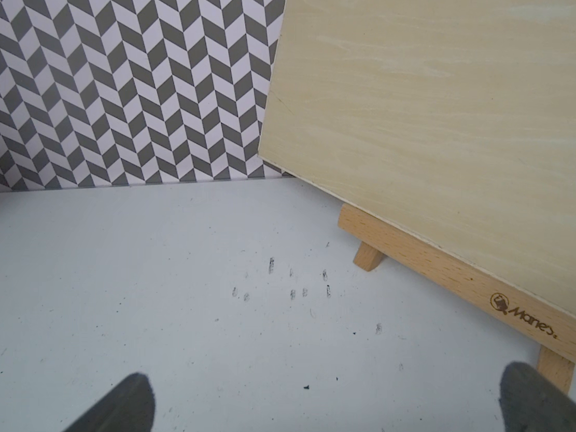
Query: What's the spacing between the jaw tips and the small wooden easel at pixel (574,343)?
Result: 19 cm
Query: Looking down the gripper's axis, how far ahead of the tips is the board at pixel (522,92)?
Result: 15 cm
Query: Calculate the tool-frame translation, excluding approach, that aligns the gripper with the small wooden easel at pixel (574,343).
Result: 16 cm right; 8 cm down
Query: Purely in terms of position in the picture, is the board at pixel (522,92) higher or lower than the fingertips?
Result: higher
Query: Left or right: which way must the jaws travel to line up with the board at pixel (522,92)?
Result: right
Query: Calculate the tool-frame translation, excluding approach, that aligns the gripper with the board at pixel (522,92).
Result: 13 cm right; 4 cm up
